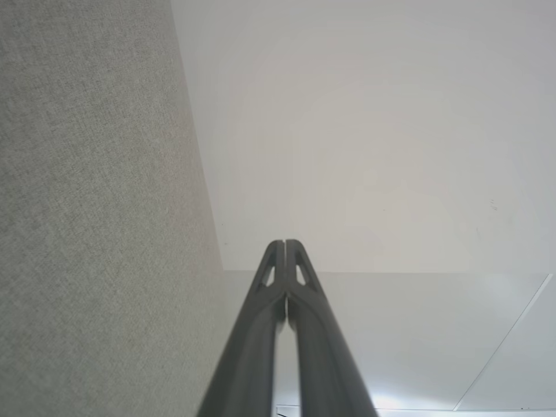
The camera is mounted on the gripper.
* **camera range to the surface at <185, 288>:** 33 centimeters.
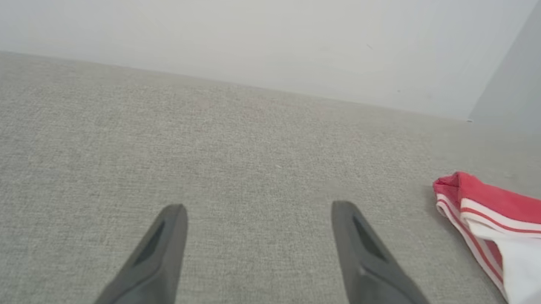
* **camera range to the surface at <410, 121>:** 40 centimeters.
